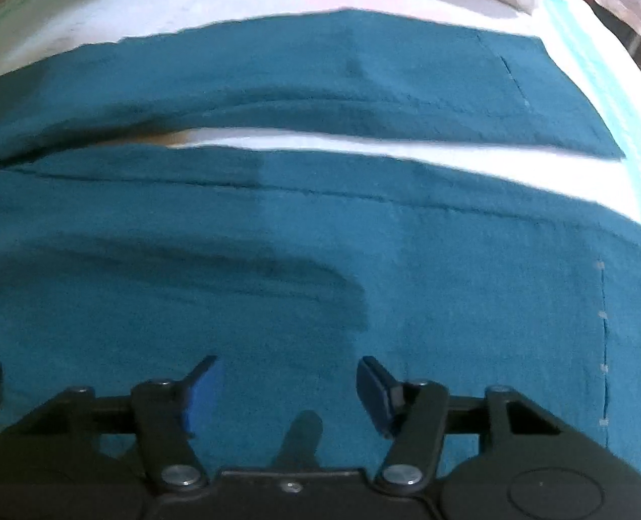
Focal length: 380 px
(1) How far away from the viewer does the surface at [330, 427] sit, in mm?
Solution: 162
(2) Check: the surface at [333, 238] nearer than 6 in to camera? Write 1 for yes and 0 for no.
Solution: 0
